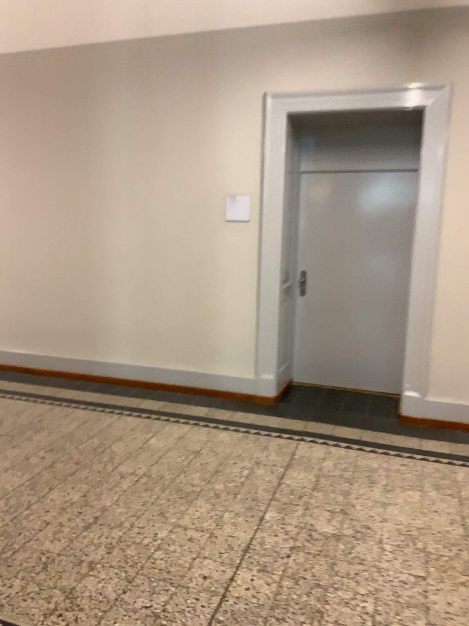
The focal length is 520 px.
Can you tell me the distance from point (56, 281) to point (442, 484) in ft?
12.2

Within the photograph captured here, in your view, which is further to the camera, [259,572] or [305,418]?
[305,418]

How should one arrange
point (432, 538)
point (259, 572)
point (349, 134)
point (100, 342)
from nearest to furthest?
point (259, 572)
point (432, 538)
point (349, 134)
point (100, 342)

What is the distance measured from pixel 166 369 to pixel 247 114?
2.29 meters

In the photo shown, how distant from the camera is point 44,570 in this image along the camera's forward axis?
2275 millimetres

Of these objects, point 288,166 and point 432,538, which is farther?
point 288,166

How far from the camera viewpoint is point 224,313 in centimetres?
451

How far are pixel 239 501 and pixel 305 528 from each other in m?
0.41

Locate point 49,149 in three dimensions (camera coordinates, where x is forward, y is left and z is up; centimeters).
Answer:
(481, 170, 144)

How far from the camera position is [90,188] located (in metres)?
4.75

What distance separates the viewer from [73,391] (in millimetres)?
4488

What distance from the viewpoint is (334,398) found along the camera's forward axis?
4.58 metres

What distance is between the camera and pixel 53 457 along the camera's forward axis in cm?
331

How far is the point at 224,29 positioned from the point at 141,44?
0.74m

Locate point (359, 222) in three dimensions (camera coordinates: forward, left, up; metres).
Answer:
(4.64, -1.11, 0.74)

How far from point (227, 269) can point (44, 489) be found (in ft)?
7.39

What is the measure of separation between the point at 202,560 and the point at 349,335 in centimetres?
288

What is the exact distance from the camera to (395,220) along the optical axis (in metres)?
4.53

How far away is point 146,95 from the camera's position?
445cm

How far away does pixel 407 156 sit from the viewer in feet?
14.5

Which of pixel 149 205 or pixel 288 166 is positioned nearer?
pixel 288 166

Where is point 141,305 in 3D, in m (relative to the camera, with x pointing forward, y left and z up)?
(4.75, 0.83, 0.00)

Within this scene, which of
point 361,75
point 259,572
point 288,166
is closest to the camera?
point 259,572
